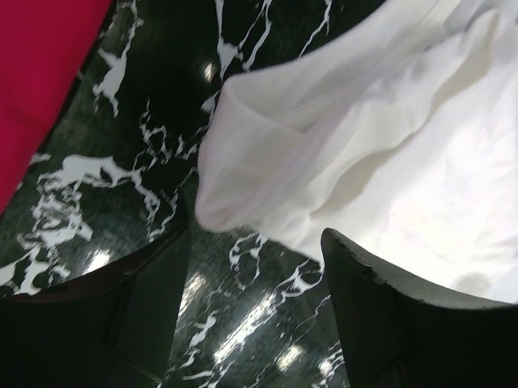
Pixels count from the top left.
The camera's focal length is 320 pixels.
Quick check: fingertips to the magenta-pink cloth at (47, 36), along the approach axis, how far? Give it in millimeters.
8

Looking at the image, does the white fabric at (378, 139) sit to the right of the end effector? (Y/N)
Y

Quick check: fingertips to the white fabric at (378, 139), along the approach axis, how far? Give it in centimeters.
3.0

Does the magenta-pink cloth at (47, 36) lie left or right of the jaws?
left

